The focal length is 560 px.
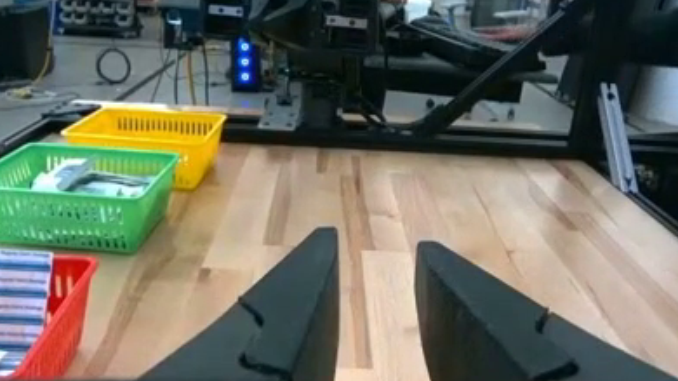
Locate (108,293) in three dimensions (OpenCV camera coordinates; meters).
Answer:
(-0.144, 0.064, 0.350)

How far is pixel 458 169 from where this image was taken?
1.744 ft

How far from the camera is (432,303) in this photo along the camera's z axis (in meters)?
0.10

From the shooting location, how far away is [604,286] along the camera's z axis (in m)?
0.38

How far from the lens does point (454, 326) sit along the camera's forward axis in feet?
0.28

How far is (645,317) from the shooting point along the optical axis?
35.5cm

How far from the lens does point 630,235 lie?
0.44 meters

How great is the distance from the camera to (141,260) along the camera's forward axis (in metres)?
0.38

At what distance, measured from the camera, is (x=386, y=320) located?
1.130 ft

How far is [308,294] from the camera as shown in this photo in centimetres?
8.1
